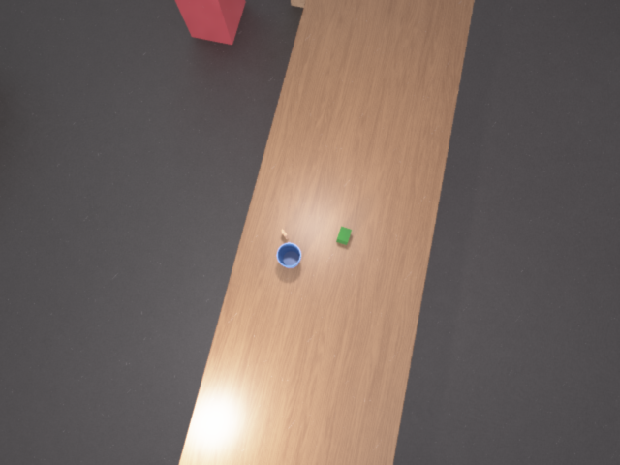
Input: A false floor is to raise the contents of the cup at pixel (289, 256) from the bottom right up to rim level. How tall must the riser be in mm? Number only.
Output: 85
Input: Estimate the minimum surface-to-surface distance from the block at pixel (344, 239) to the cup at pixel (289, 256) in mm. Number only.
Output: 108
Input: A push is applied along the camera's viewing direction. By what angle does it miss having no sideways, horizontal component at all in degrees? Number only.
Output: 11
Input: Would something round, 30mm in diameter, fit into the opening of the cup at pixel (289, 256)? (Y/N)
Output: Y.
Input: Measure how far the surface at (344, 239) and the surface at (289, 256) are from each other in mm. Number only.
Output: 166
